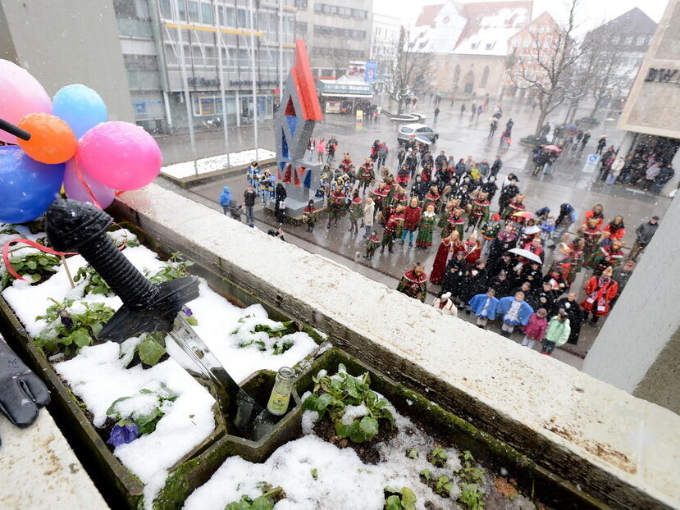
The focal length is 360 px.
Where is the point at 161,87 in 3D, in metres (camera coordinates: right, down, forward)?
(-11.54, -10.82, 22.63)

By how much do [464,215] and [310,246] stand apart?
5.18 metres

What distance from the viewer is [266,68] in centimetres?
2859

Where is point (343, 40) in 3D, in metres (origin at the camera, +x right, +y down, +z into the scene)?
(0.33, -24.95, 41.77)

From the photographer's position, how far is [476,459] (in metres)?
2.13

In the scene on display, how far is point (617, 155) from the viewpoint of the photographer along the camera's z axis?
19801mm

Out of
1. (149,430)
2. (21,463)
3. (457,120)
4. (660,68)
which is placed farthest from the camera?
(457,120)

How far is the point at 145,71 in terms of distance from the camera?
2159cm

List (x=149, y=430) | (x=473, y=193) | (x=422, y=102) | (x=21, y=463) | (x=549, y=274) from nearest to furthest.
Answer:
(x=21, y=463), (x=149, y=430), (x=549, y=274), (x=473, y=193), (x=422, y=102)

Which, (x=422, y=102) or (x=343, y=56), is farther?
(x=422, y=102)

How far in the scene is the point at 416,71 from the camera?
39.3 metres

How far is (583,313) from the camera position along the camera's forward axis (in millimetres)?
8379

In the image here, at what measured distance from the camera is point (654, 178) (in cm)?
1880

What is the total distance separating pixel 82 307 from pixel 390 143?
1012 inches

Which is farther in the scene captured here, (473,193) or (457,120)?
(457,120)

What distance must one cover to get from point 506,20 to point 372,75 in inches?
1287

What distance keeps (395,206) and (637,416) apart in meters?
9.26

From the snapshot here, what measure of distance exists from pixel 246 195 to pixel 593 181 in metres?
19.1

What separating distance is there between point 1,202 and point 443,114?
44622 millimetres

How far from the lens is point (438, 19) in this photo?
60.3 m

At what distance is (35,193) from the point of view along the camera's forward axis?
3181 mm

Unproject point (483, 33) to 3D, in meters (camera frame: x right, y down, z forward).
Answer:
(21.90, -34.02, 56.02)
